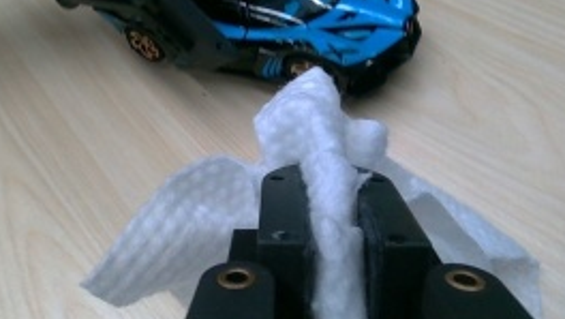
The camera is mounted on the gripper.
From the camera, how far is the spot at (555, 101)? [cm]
About 18.8 centimetres.

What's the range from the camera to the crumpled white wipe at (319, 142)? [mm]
Around 103 millimetres.

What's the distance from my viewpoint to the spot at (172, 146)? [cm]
About 20.8 centimetres from the camera.

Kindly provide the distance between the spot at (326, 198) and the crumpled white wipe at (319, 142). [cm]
approx 1.6 centimetres

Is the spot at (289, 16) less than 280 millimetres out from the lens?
yes

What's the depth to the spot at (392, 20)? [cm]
19.1 centimetres or so.

